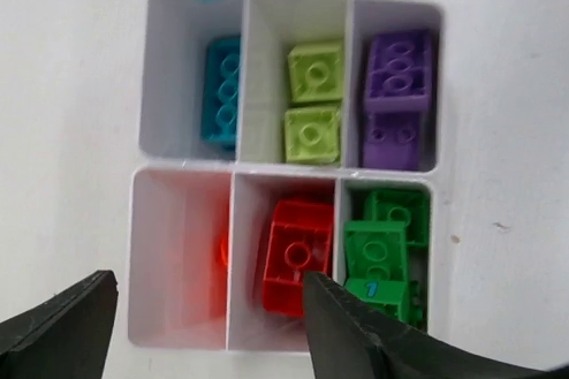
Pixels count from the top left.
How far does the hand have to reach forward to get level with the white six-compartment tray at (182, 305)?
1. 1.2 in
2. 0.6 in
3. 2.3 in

3

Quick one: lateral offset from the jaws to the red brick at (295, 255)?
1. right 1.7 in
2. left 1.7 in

1

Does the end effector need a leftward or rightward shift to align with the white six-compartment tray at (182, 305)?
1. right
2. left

2

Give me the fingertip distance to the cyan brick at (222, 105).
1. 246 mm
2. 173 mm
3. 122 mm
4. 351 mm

2

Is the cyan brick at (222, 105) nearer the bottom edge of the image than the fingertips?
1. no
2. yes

1

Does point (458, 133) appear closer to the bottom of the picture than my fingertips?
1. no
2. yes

1

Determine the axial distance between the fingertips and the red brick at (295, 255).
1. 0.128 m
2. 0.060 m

2

